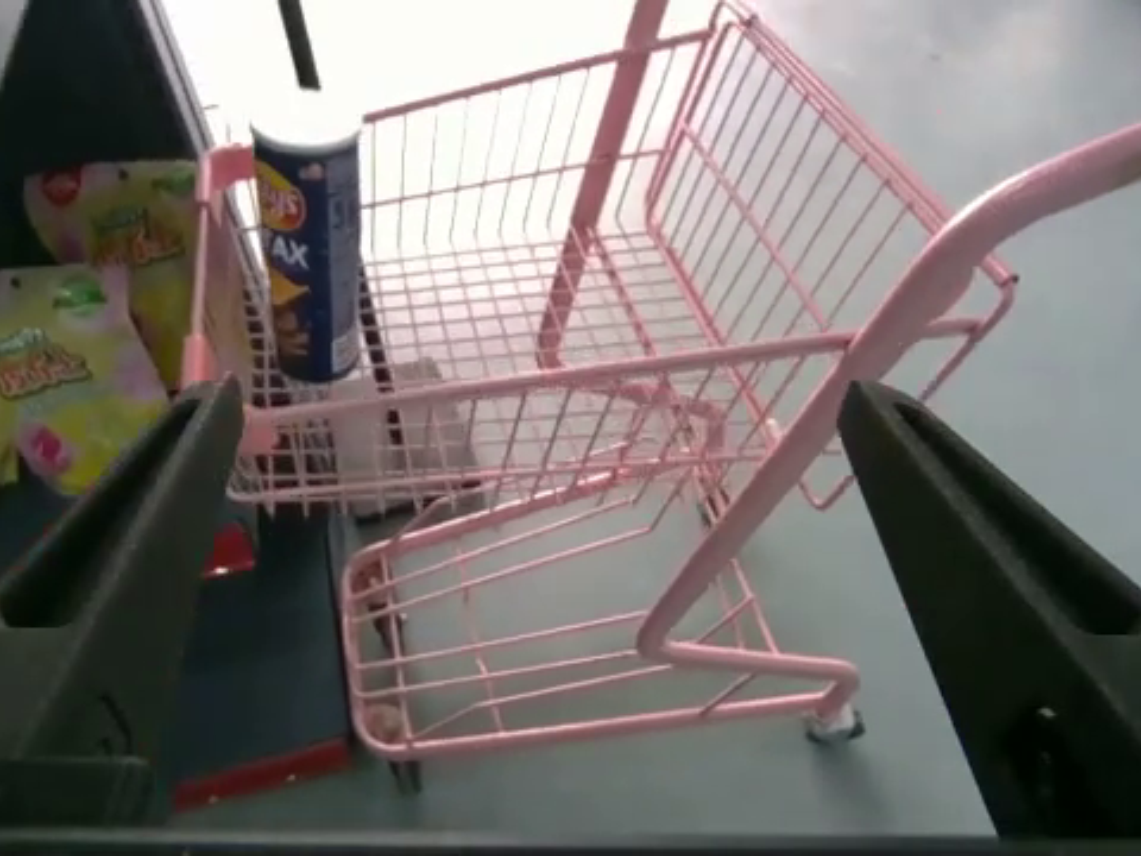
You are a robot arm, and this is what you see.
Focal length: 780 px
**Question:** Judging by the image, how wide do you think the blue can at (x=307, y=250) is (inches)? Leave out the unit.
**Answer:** 2.6

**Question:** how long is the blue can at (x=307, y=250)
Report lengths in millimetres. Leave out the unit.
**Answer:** 214

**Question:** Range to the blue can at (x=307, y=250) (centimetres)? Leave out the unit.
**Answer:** 53.2

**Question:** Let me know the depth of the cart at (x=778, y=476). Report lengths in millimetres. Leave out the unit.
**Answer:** 511

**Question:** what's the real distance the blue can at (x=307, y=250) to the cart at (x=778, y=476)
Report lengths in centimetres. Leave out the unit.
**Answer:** 34.8

